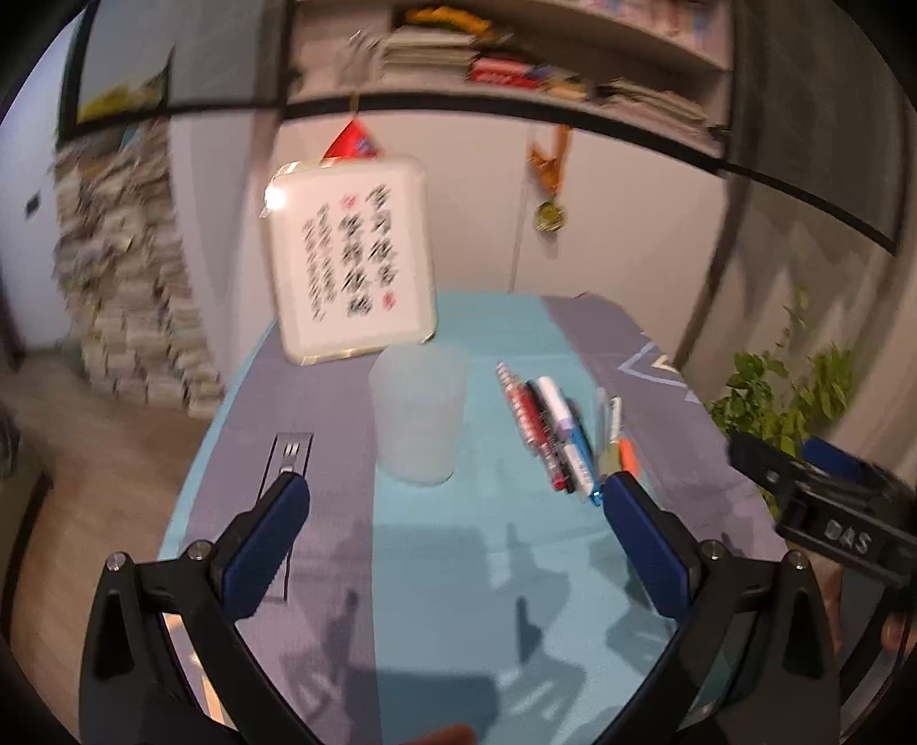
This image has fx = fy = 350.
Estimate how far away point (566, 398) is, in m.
0.38
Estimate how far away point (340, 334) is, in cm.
40.3
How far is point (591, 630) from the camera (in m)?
0.18
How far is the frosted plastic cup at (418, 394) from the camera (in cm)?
28.2
